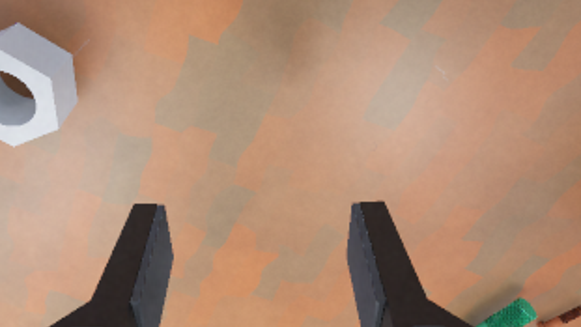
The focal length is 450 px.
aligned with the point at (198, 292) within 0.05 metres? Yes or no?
No.
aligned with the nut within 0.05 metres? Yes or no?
No.
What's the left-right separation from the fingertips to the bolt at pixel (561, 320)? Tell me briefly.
It's 0.139 metres to the right.
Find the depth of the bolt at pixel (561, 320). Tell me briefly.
Depth: 0.207 metres.
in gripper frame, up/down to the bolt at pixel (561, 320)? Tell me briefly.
Offset is 0.101 metres down.
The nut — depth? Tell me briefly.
0.151 metres or so.
